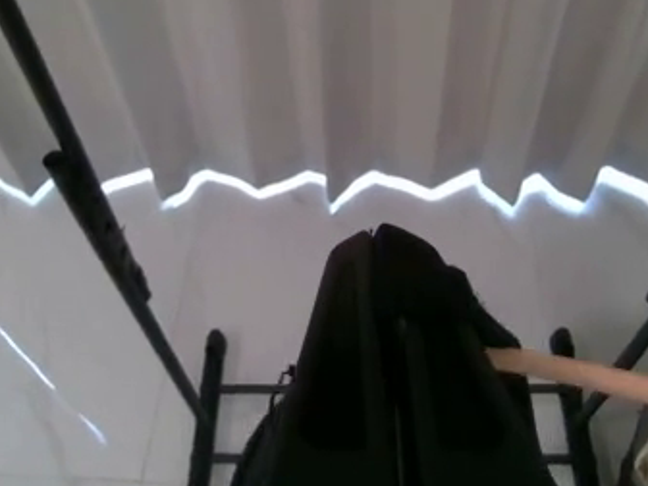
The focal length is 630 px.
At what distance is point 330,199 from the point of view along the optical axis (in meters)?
1.50

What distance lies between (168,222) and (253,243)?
8.39 inches

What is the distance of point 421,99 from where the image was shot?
129.5cm

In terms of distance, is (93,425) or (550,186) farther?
(550,186)

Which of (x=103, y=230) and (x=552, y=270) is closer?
(x=103, y=230)

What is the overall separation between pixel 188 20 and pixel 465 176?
716 mm

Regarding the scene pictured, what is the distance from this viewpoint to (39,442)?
3.886 feet

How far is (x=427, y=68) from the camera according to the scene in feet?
4.01

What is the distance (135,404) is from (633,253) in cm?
112.4

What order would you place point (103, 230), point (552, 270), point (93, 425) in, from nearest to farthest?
point (103, 230) < point (93, 425) < point (552, 270)

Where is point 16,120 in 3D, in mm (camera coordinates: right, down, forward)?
(-684, -272, 1410)

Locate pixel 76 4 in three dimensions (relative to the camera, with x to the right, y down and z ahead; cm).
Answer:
(-44.5, -42.8, 114.8)

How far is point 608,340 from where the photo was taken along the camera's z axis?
1295 mm

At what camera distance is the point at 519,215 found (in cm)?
148.0

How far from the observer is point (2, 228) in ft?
4.86

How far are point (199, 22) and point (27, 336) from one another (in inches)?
28.95

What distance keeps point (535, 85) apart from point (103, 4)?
821 mm

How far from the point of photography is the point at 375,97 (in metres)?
1.32

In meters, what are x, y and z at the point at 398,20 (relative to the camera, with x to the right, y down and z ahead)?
(0.134, -0.399, 1.148)

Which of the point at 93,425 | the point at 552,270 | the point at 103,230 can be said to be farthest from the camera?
the point at 552,270

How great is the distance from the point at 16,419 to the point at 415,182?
99.5 cm

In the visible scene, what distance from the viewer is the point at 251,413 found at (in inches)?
47.73

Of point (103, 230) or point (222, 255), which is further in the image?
point (222, 255)
